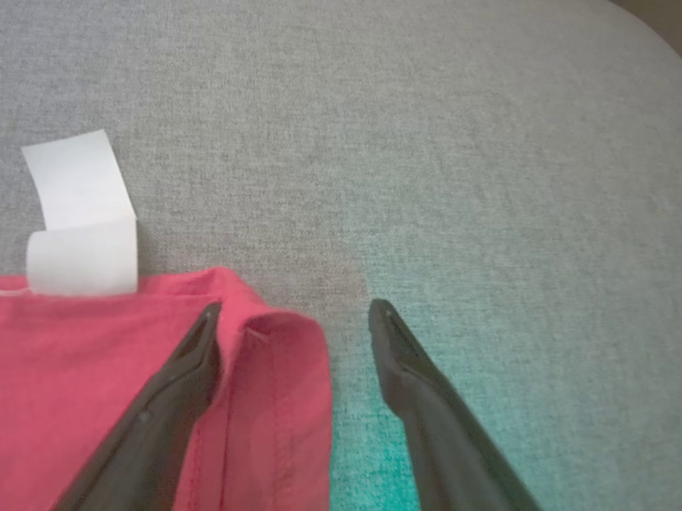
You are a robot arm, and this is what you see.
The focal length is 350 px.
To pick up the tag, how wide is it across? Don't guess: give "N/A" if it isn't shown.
Just about 2.7 centimetres.
